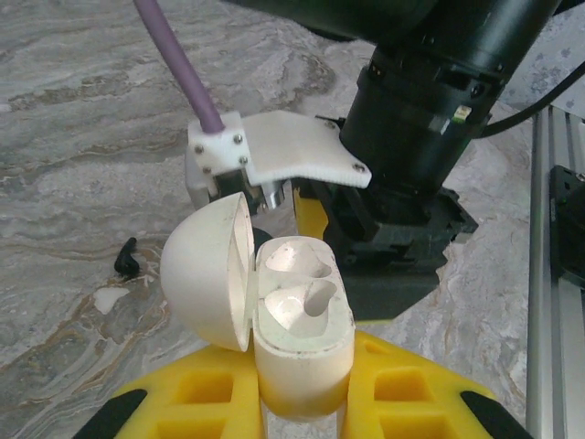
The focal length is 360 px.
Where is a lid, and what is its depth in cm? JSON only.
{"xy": [207, 253], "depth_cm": 6.5}
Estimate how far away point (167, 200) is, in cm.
30.5
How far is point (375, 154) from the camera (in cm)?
15.8
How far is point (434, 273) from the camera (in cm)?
18.5
